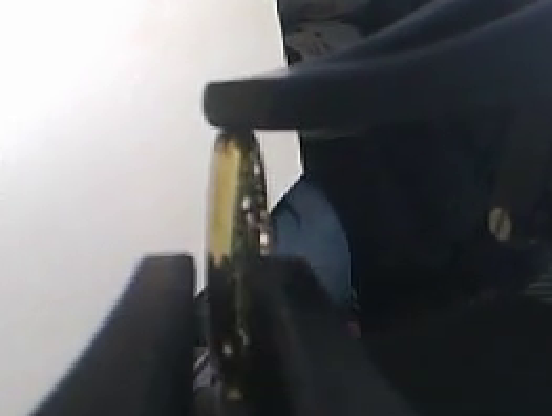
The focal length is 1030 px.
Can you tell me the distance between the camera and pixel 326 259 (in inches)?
67.02

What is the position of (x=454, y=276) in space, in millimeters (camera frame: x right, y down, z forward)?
(293, 109, 1758)

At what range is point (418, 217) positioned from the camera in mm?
1731

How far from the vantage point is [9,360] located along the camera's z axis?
438mm

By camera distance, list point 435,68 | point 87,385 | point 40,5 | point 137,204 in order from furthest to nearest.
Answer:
1. point 137,204
2. point 40,5
3. point 435,68
4. point 87,385

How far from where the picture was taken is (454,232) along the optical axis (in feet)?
5.69

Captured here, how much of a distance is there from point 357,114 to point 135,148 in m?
0.45

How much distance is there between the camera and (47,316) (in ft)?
1.55

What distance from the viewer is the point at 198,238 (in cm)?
66.8

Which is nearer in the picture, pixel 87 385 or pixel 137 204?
pixel 87 385

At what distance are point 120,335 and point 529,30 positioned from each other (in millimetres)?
76

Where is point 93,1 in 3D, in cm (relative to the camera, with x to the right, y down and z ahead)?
(-9.8, -11.0, 54.0)

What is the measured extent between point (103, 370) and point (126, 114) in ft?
1.61

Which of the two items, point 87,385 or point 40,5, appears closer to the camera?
point 87,385

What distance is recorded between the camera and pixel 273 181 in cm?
84.1

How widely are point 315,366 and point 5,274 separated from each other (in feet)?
1.19

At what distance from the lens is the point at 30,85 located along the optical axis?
469mm

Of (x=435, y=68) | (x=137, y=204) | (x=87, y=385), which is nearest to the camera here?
(x=87, y=385)

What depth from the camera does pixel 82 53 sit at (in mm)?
525

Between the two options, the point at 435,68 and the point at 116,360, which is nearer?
the point at 116,360

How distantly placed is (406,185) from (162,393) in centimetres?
164.5

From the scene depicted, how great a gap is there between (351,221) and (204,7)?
1.05 m

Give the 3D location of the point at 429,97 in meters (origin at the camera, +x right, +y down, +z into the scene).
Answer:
(0.021, -0.015, 0.139)
